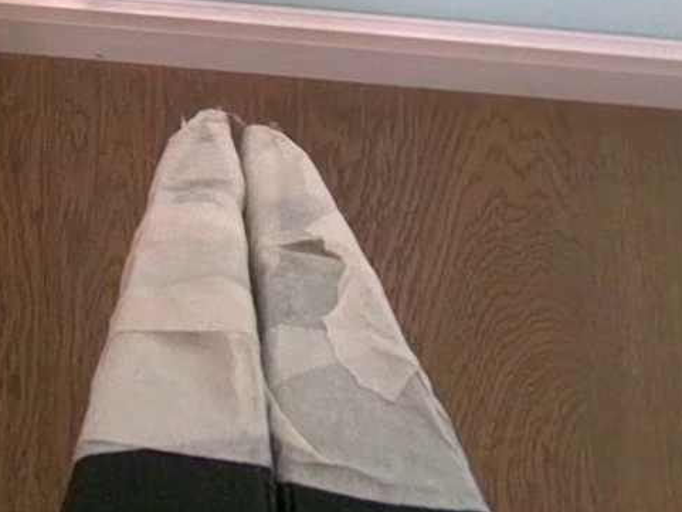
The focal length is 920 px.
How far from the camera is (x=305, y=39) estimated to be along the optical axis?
0.776 meters

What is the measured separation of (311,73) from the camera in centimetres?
82.5

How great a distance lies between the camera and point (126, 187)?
2.492ft

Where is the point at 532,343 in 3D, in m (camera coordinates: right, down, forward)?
(0.156, 0.074, 0.833)

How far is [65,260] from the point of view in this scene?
2.405ft

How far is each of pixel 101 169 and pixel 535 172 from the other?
38.9cm

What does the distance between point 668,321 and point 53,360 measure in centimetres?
53.5

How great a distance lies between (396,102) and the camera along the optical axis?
847 millimetres

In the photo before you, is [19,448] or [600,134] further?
[600,134]

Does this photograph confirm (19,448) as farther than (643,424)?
No

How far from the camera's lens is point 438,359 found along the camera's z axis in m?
0.803

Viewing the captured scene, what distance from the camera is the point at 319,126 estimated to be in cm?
82.1

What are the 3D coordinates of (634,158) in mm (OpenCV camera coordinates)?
(261, -91, 903)

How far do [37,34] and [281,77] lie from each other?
0.723 feet

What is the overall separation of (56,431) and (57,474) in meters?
0.032

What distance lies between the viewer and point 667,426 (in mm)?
853

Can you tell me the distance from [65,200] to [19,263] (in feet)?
0.217

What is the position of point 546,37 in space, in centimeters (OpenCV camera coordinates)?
(16.5, -18.1, 79.5)

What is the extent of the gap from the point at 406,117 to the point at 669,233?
25.9cm

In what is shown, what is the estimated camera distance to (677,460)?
84.9 cm
